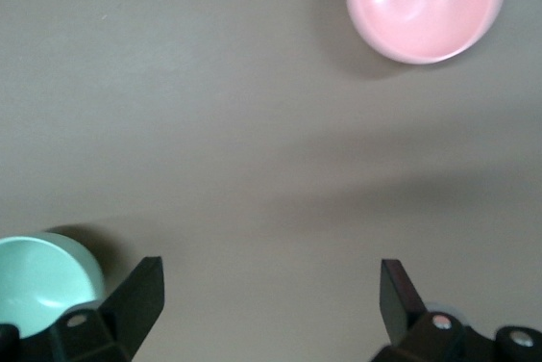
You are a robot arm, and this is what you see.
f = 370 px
The move that takes the tool tip to the green bowl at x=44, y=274, in its own frame, is 27.4cm left, 12.8cm down and 23.9cm forward.
